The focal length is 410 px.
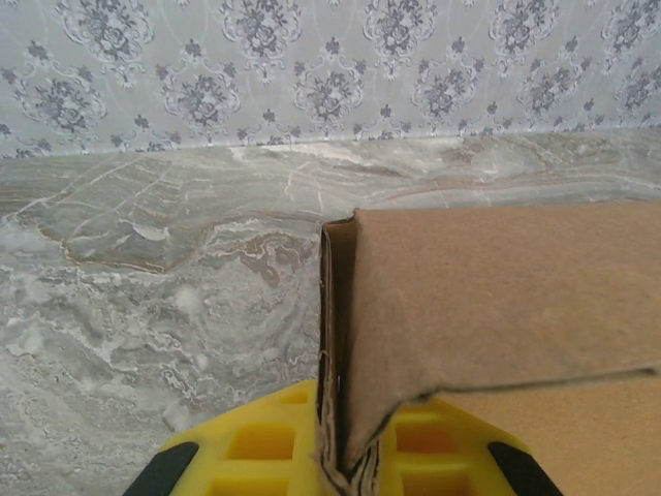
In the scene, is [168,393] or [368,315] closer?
[368,315]

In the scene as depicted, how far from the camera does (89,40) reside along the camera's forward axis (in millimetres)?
311

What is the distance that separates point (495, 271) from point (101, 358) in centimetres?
24.5

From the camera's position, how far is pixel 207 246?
29.7 centimetres

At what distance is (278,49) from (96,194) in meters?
0.192

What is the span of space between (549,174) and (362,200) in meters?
0.187

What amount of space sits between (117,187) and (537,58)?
403 mm

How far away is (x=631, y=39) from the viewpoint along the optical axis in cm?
39.1

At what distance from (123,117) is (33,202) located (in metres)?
0.105

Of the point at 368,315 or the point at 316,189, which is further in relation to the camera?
the point at 316,189

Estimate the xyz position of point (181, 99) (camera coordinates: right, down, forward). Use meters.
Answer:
(-0.137, -0.133, 0.359)

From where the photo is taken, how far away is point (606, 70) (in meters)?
0.413

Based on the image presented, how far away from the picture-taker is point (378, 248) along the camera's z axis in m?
0.073

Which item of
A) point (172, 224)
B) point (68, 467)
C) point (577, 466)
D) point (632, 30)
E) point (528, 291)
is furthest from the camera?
point (632, 30)

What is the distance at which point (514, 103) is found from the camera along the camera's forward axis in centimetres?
42.4

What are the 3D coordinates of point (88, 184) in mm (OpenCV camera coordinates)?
(-204, -53, 332)

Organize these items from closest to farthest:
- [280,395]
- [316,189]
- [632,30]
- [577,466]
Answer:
[280,395]
[577,466]
[316,189]
[632,30]

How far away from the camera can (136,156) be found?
1.176ft

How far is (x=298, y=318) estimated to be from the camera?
26.2 cm

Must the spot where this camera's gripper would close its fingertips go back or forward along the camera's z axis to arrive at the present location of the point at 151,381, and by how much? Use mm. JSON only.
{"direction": "forward", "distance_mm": 136}

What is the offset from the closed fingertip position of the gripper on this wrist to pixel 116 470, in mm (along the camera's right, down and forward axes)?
(-110, 75, 106)

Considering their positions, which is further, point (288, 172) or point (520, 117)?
point (520, 117)

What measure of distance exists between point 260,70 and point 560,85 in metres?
0.305

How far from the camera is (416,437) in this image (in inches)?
2.77

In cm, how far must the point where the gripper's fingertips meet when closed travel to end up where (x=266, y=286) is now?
19.0

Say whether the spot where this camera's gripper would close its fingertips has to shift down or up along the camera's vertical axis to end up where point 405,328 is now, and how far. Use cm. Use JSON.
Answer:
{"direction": "up", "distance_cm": 2.4}

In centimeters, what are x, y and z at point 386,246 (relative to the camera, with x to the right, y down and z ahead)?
(0.9, 0.0, 7.3)
